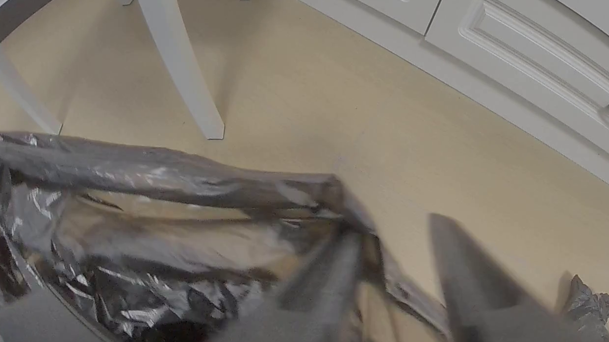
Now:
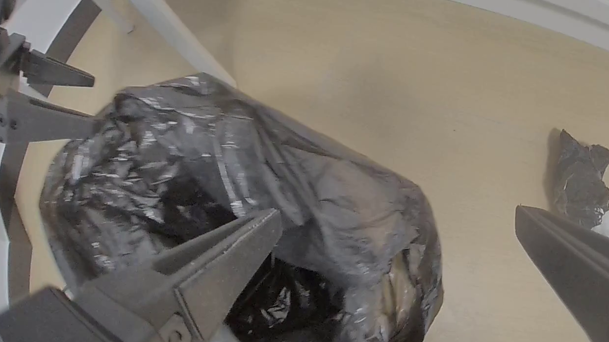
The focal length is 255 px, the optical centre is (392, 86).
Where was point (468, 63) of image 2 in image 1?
[496, 187]
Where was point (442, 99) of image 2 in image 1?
[465, 223]
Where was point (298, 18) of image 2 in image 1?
[321, 75]
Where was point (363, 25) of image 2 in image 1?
[393, 110]
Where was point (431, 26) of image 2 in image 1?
[465, 133]
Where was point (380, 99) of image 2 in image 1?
[398, 208]
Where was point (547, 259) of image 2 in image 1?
on the gripper
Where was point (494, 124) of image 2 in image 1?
[513, 261]
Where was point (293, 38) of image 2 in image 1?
[310, 99]
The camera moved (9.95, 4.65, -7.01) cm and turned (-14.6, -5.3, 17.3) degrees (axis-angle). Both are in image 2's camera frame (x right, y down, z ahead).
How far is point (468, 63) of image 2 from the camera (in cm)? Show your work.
Match in image 1: (496, 187)
Lens distortion: too large to triangulate
Estimated depth ~ 47.7 cm
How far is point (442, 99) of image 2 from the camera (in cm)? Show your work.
Match in image 1: (465, 223)
Lens distortion: too large to triangulate
Estimated depth ~ 44.2 cm
